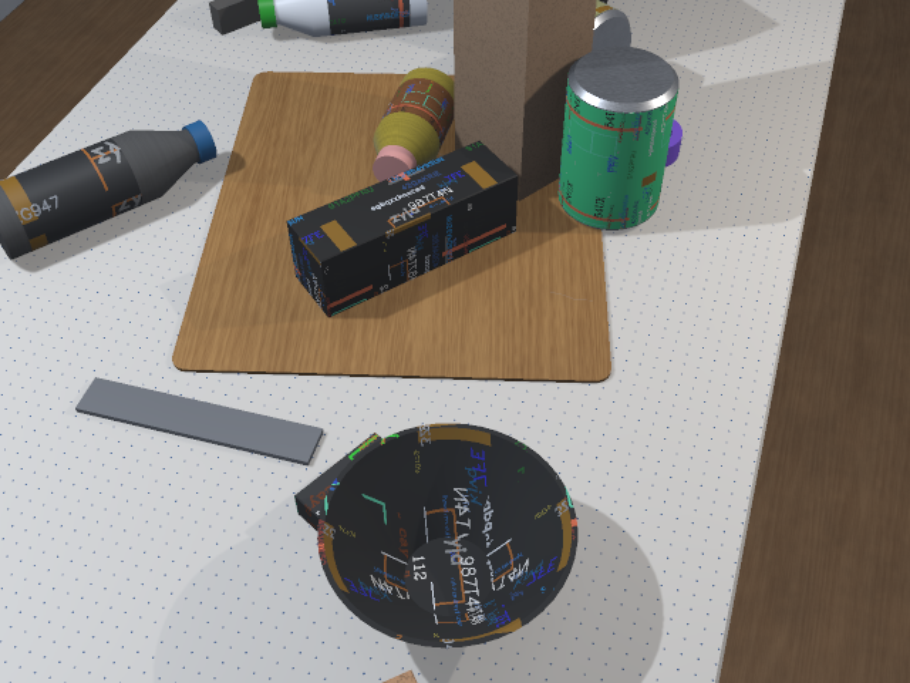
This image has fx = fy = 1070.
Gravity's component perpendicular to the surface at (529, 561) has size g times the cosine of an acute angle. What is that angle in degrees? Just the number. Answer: 51
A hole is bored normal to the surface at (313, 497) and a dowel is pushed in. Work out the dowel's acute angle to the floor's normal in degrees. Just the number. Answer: 0
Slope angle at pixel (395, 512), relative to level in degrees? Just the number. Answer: 51
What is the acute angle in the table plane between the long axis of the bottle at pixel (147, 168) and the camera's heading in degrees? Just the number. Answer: 55
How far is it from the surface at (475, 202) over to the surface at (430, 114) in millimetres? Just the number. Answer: 106
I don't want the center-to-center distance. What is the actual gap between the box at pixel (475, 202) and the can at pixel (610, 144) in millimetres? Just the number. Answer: 41
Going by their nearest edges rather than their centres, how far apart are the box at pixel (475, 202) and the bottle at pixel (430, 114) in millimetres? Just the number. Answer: 23
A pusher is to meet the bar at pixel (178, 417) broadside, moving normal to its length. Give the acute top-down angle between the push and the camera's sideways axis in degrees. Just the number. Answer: 74
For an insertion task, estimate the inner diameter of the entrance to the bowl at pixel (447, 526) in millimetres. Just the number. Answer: 127
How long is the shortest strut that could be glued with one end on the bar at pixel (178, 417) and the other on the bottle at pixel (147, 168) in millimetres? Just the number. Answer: 126
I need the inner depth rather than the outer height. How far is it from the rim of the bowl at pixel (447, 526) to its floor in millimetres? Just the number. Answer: 50
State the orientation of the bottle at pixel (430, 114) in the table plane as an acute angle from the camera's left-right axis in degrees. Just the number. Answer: 75
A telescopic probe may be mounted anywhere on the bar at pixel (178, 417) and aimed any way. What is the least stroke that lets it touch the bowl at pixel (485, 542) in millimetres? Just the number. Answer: 68
